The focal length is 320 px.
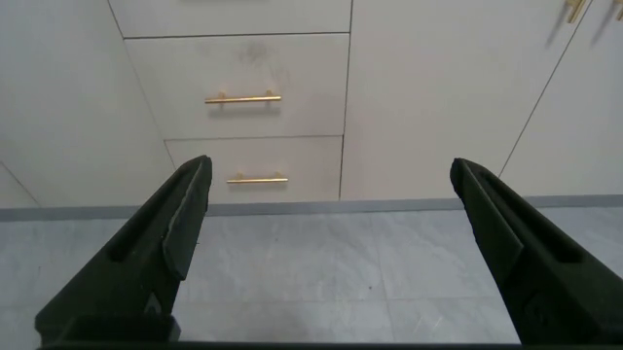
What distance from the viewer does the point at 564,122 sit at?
0.768 metres

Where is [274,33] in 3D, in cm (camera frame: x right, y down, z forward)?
(-6.8, -26.5, 59.7)

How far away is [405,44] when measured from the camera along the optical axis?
62.3 cm

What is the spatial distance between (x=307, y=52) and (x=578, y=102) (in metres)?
0.641

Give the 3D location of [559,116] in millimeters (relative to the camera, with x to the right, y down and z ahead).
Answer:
(598, -138, 754)

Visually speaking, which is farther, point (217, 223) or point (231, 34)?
point (217, 223)

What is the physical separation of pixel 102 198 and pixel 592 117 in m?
1.328

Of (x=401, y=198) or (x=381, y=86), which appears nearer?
(x=381, y=86)

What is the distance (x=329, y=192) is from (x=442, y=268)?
0.367m

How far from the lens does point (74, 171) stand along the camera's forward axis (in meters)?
0.854

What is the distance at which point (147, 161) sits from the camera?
2.717 ft

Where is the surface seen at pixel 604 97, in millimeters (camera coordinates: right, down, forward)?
(674, -175, 721)

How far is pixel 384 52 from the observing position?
0.633m

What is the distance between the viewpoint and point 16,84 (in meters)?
0.659

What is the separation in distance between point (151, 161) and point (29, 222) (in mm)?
581

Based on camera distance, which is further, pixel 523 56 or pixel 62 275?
pixel 62 275

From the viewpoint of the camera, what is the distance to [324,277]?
0.832 metres

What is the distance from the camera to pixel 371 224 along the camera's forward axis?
3.112 feet

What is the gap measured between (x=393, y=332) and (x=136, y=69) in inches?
31.89

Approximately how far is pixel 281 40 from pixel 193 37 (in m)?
0.166

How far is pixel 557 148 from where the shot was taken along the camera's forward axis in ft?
2.706
